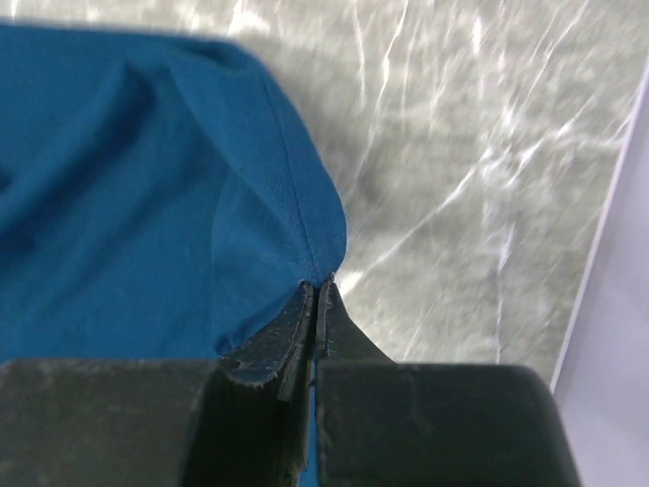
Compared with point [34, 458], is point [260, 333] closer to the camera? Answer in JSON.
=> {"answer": false}
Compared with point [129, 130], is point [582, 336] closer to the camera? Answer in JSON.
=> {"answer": false}
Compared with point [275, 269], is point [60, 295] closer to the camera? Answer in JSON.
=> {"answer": false}
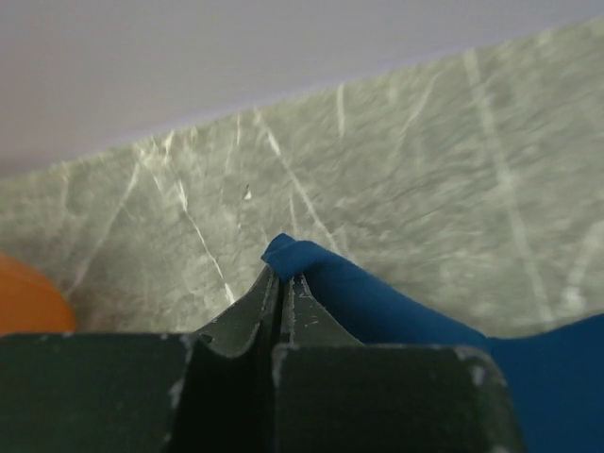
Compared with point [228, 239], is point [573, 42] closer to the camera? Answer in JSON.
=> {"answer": false}
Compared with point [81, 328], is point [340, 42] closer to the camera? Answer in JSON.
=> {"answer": false}
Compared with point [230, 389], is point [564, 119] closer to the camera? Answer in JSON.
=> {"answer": false}
